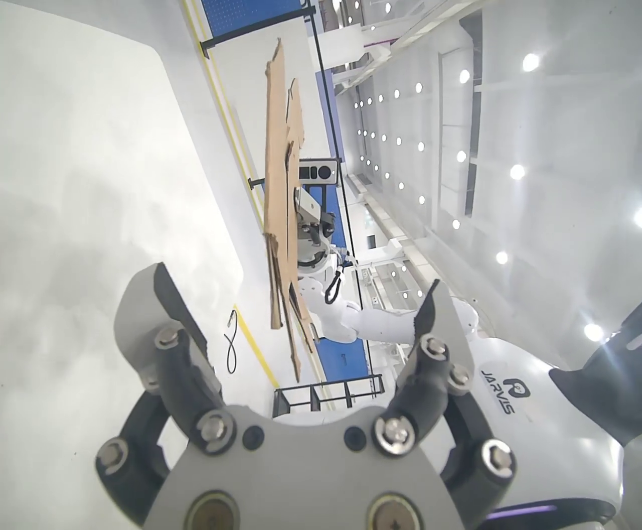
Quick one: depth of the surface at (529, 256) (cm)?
359.5 cm from the camera.
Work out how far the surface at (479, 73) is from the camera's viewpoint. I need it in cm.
Roughly 375.0 cm from the viewpoint.
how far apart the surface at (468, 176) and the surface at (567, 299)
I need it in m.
About 2.683 m apart.
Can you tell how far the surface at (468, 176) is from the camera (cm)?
453.5 cm, roughly.
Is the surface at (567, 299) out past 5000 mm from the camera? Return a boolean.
False
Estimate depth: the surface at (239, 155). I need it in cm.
Roughly 289.5 cm.
